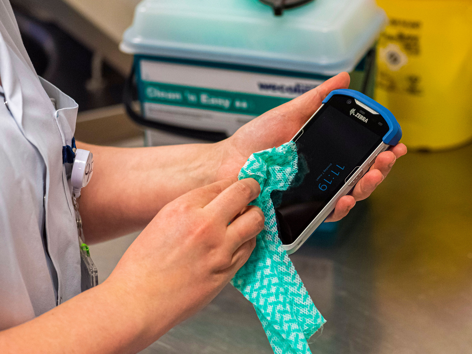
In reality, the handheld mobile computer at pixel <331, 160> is 0.070 m wide.
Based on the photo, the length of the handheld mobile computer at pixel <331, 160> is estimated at 0.153 m.
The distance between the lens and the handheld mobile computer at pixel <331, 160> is 0.680 m.
